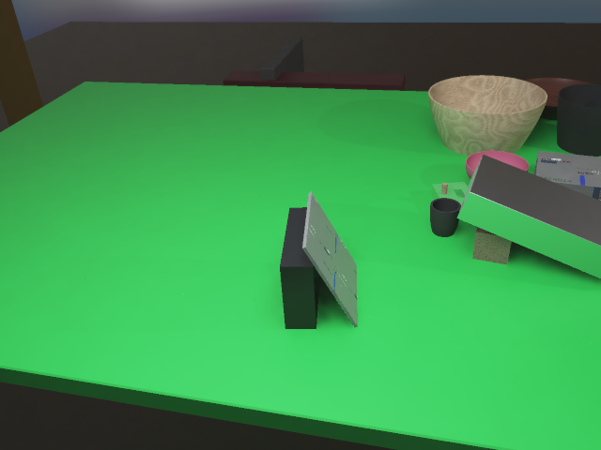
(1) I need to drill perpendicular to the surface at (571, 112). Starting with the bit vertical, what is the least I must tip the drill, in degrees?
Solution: 84
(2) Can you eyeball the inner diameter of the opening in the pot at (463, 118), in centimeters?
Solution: 21.2
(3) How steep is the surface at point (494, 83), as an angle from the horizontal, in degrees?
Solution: 79
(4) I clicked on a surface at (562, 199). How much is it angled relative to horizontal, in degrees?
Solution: 17
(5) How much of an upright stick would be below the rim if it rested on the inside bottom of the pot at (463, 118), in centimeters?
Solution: 9.4
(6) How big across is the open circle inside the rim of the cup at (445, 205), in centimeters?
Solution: 3.8
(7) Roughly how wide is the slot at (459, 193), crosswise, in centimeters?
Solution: 1.3
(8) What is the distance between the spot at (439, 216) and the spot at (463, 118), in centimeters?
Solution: 27.6
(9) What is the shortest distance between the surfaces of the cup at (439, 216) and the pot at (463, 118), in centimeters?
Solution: 22.7
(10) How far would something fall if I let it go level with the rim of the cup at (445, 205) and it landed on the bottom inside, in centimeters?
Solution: 3.7
